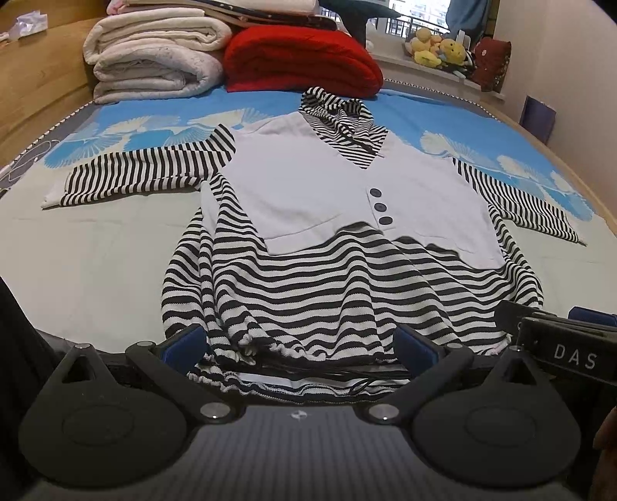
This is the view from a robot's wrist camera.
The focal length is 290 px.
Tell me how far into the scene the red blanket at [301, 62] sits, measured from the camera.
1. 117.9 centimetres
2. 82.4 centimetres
2. 82.4 centimetres
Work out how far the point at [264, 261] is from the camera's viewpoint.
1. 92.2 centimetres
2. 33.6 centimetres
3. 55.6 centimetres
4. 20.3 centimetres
2. 33.6 centimetres
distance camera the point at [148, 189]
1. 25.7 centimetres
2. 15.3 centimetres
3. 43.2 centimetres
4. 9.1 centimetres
3. 43.2 centimetres
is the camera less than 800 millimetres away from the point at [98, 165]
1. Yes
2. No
1. Yes
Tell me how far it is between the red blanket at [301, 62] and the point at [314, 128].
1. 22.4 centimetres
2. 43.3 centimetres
2. 43.3 centimetres
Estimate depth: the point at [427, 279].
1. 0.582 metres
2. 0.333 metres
2. 0.333 metres
